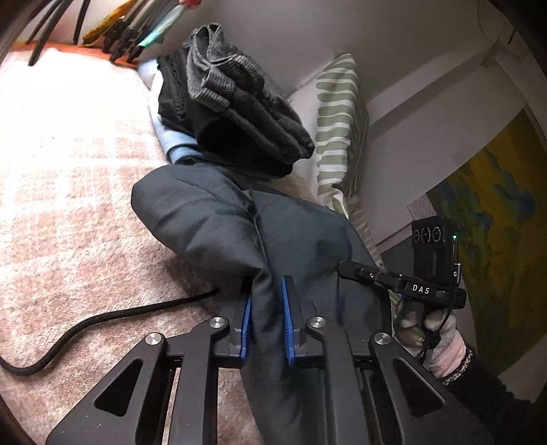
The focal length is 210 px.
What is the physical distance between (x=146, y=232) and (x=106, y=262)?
0.037m

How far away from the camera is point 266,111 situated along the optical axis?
0.185m

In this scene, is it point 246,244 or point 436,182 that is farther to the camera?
point 436,182

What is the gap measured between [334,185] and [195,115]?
45.6cm

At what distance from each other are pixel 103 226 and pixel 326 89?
0.627 metres

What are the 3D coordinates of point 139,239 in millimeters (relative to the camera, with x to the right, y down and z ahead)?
(-84, 6, 116)

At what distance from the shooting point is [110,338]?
7.1cm

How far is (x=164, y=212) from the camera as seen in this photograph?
0.098m

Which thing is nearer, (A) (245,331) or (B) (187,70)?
(A) (245,331)

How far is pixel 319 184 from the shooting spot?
0.563 metres

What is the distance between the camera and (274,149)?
0.676 feet

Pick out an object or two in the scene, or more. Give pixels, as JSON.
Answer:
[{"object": "pinkish bed blanket", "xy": [68, 164]}]

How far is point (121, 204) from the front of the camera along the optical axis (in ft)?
0.380

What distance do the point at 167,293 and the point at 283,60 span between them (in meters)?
0.586

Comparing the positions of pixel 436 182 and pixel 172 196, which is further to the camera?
pixel 436 182

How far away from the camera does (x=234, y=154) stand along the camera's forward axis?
20.3 centimetres

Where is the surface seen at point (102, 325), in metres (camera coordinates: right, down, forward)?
(-0.083, 0.047, 0.072)

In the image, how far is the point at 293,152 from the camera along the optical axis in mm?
222
